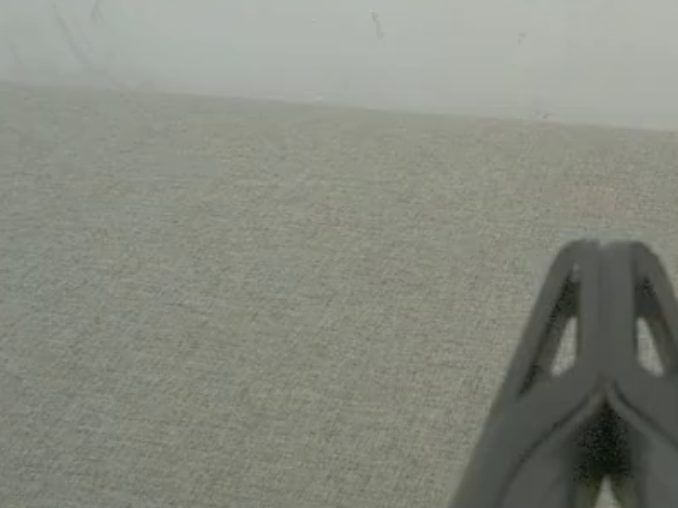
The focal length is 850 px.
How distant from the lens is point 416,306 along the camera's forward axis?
0.33m

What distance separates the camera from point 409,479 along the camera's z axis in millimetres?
264

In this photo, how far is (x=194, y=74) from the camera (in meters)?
0.71

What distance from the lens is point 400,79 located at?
636mm

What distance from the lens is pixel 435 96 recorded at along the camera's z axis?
630 mm

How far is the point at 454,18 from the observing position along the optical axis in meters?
0.58

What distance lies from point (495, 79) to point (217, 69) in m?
0.22

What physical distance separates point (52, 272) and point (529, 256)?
186 mm

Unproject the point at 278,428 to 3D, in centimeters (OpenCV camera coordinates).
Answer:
(-1.7, 5.4, 28.9)

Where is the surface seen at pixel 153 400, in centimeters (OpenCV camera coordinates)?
(-5.6, 4.6, 31.1)

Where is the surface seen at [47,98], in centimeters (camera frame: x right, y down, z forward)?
(-16.4, -9.3, 55.7)

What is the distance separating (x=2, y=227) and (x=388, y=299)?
0.18 meters

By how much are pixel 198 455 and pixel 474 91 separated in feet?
1.29

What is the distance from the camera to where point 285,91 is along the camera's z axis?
27.07 inches

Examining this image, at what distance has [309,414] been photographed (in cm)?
29.2

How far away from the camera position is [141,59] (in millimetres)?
726
